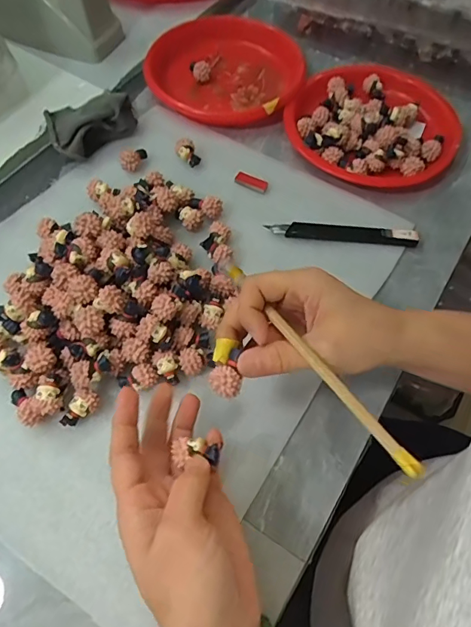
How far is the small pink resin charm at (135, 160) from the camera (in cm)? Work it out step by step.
Edges: (119, 158), (147, 158)
Physical size across the view ≈ 2.8 cm
Apparent size = 147 − 119 = 28 px
Focal length ≈ 450 px
Distance from the camera = focal length × physical size / apparent size = 450 × 2.8 / 28 = 45.0 cm
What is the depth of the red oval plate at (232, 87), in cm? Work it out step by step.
Edges: (143, 72), (306, 72)
Physical size across the view ≈ 18.5 cm
Apparent size = 306 − 143 = 163 px
Distance from the camera = focal length × physical size / apparent size = 450 × 18.5 / 163 = 51.1 cm
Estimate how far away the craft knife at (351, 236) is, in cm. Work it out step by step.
Edges: (265, 228), (420, 239)
Physical size across the view ≈ 14.4 cm
Apparent size = √((420 − 265)² + (239 − 228)²) = 155 px
Distance from the camera = focal length × physical size / apparent size = 450 × 14.4 / 155 = 41.8 cm
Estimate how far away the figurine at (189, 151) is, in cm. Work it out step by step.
Edges: (180, 139), (194, 167)
Physical size across the view ≈ 3.1 cm
Apparent size = √((194 − 180)² + (167 − 139)²) = 31 px
Distance from the camera = focal length × physical size / apparent size = 450 × 3.1 / 31 = 45.0 cm
